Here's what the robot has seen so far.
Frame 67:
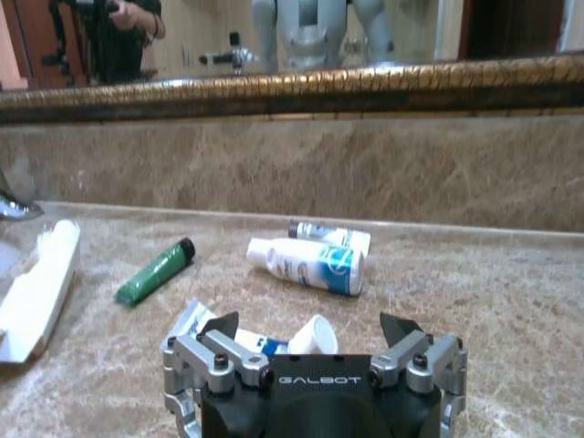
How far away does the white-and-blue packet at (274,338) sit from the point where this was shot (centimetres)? 28.2 cm
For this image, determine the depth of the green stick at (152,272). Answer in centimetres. 35.6 cm
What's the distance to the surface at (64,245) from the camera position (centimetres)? 34.6 cm
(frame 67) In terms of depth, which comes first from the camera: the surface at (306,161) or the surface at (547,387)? the surface at (547,387)
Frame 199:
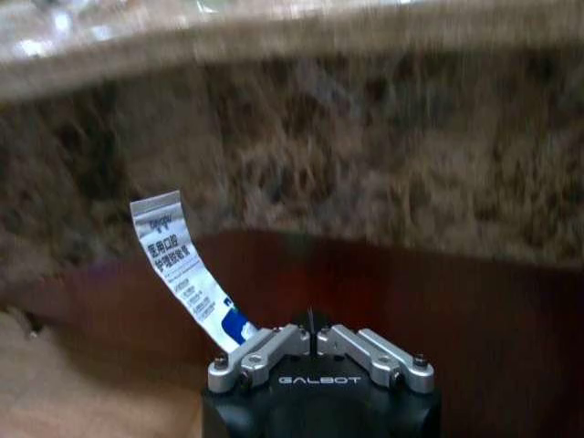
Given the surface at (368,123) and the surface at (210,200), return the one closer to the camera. the surface at (368,123)
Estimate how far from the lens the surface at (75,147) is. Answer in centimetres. 32.0 cm
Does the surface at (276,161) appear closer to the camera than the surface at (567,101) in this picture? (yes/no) no
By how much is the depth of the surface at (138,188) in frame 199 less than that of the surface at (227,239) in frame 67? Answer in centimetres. 9.6 cm
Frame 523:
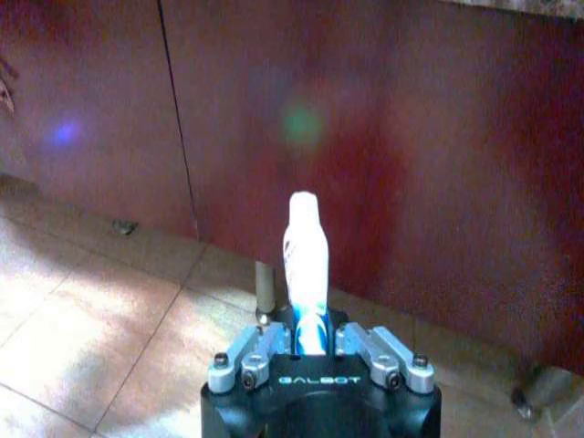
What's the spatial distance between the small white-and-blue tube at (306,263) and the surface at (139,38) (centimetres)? 40.5 cm
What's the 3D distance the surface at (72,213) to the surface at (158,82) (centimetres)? 70.7 cm
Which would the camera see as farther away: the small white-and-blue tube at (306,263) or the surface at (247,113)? the surface at (247,113)
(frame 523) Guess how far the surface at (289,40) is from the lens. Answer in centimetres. 37.6 cm
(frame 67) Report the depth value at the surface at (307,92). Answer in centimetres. 45.3 cm
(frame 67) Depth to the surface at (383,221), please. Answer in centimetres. 47.1 cm
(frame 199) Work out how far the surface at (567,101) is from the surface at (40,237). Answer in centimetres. 56.4 cm
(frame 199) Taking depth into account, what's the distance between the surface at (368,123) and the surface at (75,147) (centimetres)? 31.2 cm
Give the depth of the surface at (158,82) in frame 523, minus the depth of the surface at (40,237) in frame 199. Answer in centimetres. 9.0 cm
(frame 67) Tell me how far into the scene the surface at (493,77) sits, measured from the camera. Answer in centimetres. 38.5 cm
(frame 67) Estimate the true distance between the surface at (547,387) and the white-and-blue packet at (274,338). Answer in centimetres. 21.6 cm
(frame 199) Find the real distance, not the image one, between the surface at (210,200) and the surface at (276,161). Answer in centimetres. 10.1 cm
